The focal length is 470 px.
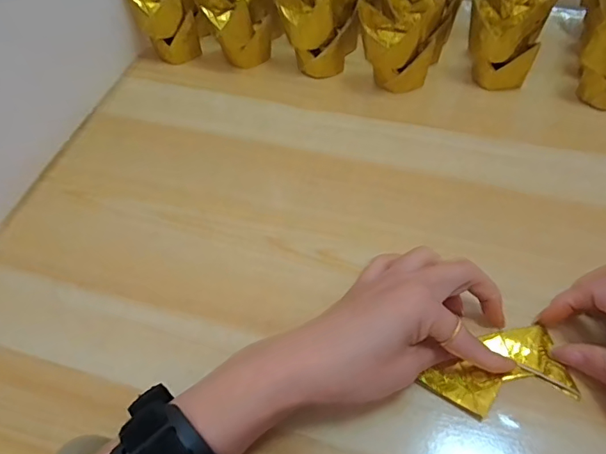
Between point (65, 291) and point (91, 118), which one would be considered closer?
point (65, 291)

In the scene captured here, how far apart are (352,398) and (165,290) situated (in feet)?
0.51

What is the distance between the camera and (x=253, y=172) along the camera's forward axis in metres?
0.38

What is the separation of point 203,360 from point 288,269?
0.08 m

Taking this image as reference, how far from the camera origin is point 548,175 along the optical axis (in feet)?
1.15

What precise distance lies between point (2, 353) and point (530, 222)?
14.26 inches

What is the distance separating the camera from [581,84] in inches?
15.53

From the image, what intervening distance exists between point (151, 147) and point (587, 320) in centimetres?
35.7

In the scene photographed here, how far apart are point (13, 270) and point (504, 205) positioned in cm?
35.4

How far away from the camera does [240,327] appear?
0.982 feet

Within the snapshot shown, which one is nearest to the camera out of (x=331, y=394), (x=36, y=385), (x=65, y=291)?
(x=331, y=394)

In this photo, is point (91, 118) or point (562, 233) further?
point (91, 118)

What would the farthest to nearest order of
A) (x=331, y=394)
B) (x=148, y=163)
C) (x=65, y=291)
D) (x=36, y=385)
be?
(x=148, y=163) > (x=65, y=291) > (x=36, y=385) > (x=331, y=394)

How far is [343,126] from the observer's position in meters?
0.41

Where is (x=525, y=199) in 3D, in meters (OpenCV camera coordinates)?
(0.164, -0.020, 0.335)

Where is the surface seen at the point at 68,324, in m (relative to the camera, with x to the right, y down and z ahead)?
(-0.151, 0.065, 0.315)

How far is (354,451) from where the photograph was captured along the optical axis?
0.25 metres

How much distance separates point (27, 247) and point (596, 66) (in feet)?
1.51

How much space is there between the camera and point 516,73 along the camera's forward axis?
1.305 ft

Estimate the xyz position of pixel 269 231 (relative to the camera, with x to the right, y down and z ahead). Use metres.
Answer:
(-0.023, 0.004, 0.345)

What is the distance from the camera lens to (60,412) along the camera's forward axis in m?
0.28

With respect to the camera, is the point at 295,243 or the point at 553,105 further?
the point at 553,105

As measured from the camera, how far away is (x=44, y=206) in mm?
383
